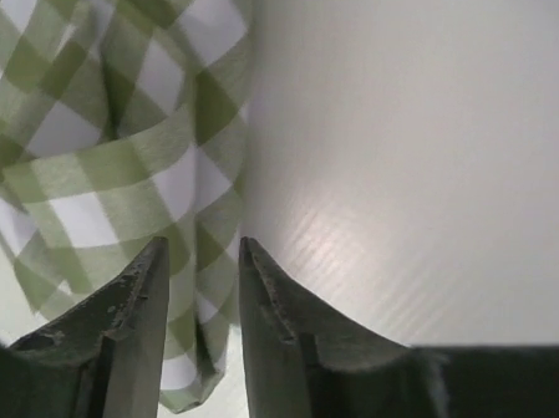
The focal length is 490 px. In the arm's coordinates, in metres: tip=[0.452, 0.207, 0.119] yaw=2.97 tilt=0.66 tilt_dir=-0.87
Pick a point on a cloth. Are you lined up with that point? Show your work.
Cloth: pixel (77, 21)
Spot straight below the gripper: (314, 136)
Error right in the image ≈ -0.106 m
Error up in the image ≈ 0.048 m
Image right, in the arm's axes = (cos(yaw), sin(yaw)) = (cos(2.97), sin(2.97)) = (-0.985, 0.171)
Image up, in the arm's axes = (-sin(yaw), cos(yaw)) = (-0.171, -0.985)
Move = error right × image right + error up × image up = -0.106 × (-0.985, 0.171) + 0.048 × (-0.171, -0.985) = (0.096, -0.065) m
New position = tip + move = (0.452, 0.207) + (0.096, -0.065) = (0.548, 0.142) m
Length of the move = √(0.096² + (-0.065)²) = 0.116 m
Lined up (within 0.02 m)? 0.116 ≥ 0.02, so no
